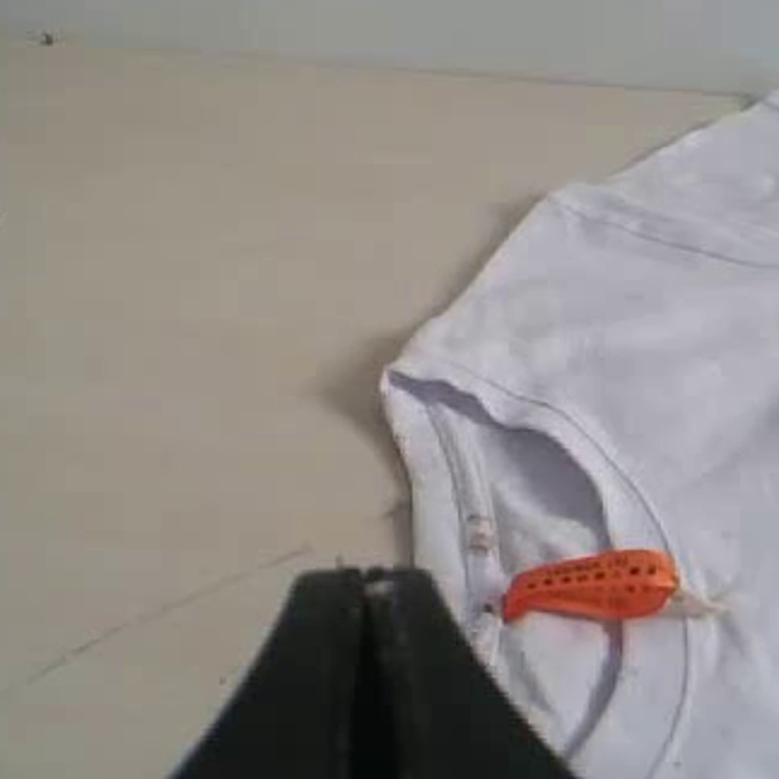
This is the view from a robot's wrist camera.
What's the actual width across the small orange neck tag? Report lengths in mm. Format: JSON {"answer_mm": 17}
How long is the small orange neck tag at its longest point? Report lengths in mm. Format: JSON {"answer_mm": 46}
Distance of the small orange neck tag from the lens? Report lengths in mm. Format: JSON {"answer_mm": 336}
